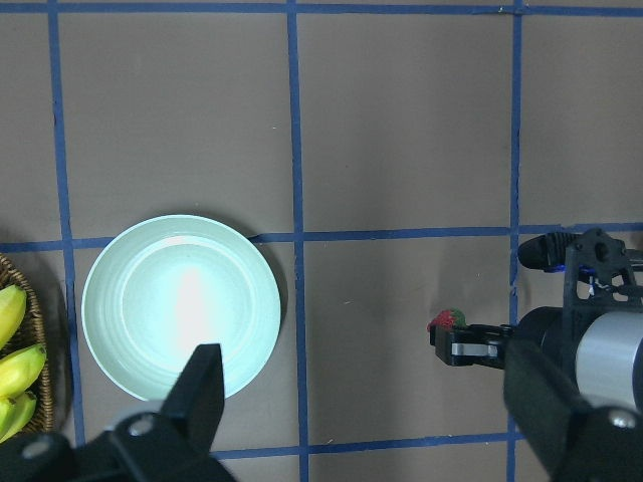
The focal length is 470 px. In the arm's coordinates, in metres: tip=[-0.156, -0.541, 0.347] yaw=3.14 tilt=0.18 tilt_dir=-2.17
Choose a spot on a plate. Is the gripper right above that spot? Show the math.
Plate: at (179, 281)
Going straight down, the gripper lands at: (315, 257)
Error right in the picture ≈ -0.143 m
Error up in the picture ≈ -0.022 m
Picture right, in the arm's axes = (cos(yaw), sin(yaw)) = (cos(3.14), sin(3.14)) = (-1.000, 0.002)
Picture up, in the arm's axes = (-sin(yaw), cos(yaw)) = (-0.002, -1.000)
Move = error right × picture right + error up × picture up = -0.143 × (-1.000, 0.002) + (-0.022) × (-0.002, -1.000) = (0.143, 0.022) m
Goal = tip + move = (-0.156, -0.541) + (0.143, 0.022) = (-0.013, -0.519) m
Length of the move = √(0.143² + 0.022²) = 0.145 m
Lined up (within 0.02 m)? 0.145 ≥ 0.02, so no
